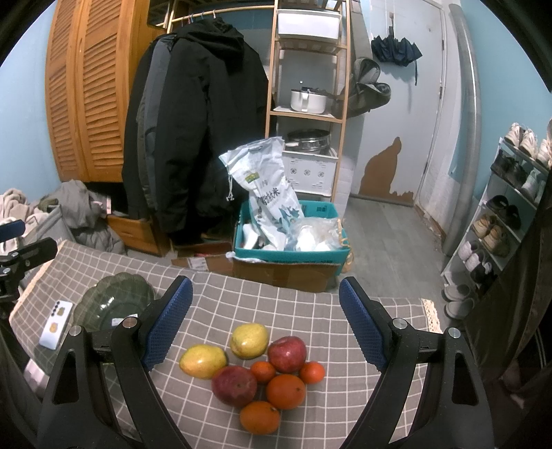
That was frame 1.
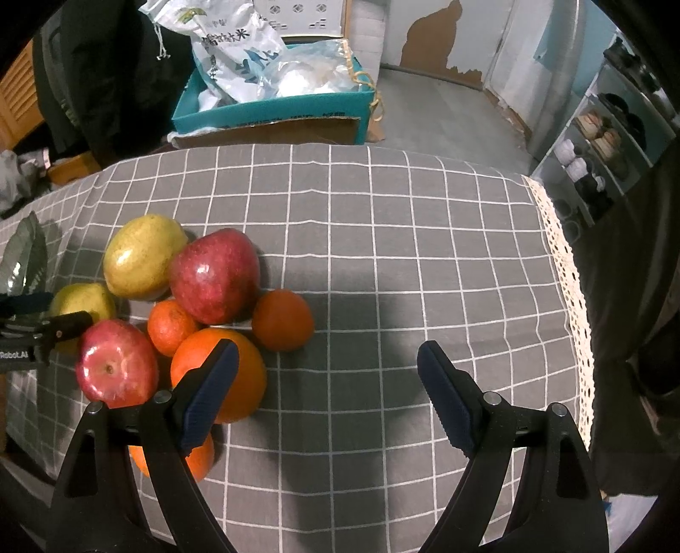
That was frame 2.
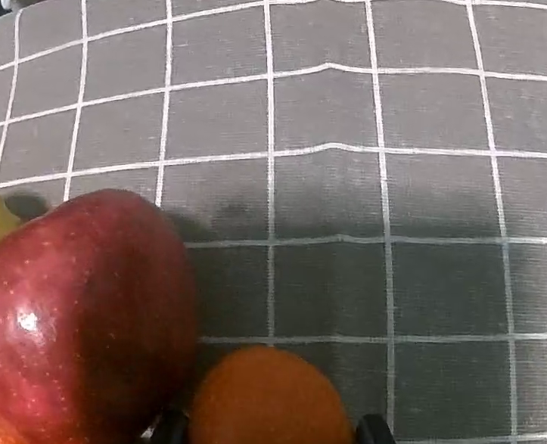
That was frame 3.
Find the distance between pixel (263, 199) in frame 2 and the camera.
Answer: 24.3 cm
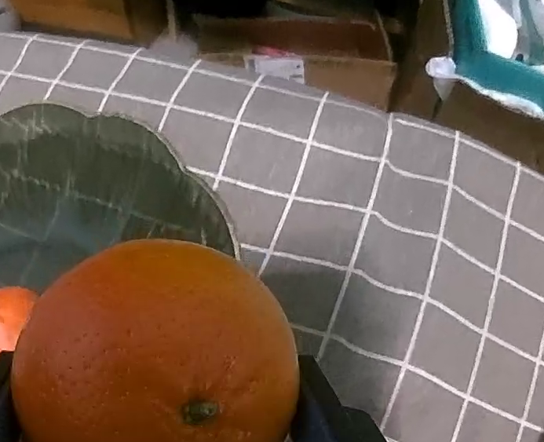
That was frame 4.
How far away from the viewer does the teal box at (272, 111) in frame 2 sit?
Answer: 36.3 cm
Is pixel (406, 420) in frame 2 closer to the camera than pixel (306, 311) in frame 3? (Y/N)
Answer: N
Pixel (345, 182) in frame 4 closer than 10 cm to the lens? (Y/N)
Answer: N
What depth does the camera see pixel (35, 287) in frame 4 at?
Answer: 23.1 cm
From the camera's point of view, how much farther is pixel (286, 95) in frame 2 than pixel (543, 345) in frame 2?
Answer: 18.9 cm
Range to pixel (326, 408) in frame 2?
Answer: 17.9 cm
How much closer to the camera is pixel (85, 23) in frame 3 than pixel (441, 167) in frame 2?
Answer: 6.0 cm
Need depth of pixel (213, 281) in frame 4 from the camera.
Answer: 9.9 cm
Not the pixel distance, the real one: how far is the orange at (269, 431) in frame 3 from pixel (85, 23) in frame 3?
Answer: 18.7 cm
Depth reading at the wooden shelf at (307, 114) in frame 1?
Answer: 71.8 cm
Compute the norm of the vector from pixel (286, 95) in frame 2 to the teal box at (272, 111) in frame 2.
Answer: 4.5 cm
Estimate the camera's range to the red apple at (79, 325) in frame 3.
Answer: 8.8 cm
